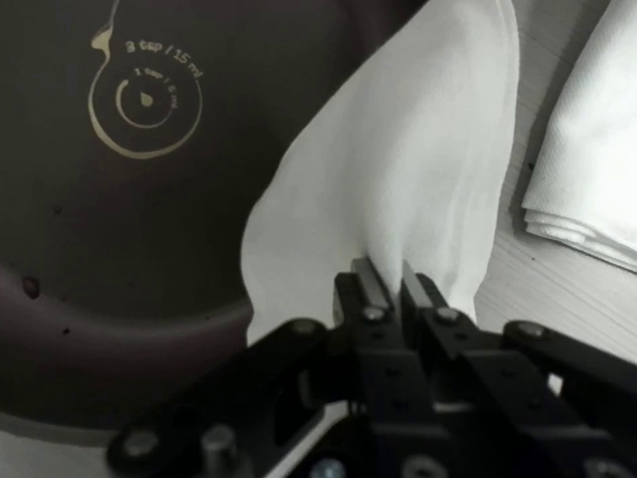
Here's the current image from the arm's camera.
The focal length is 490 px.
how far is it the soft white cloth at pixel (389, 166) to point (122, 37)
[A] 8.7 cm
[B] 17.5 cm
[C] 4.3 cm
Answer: B
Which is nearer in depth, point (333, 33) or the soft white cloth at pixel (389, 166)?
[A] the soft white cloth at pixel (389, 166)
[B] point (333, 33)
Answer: A
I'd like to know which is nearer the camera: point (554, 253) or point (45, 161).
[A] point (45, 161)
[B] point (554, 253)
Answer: A
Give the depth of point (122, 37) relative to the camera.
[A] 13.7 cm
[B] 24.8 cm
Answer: B
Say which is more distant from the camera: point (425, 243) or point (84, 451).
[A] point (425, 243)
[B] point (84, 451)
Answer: B
